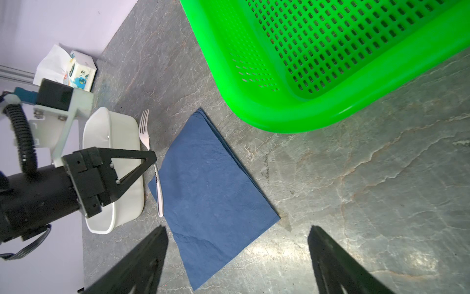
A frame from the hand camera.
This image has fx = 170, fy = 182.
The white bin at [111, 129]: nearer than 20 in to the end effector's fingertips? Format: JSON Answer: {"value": true}
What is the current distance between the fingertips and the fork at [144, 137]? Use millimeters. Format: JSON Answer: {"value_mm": 355}
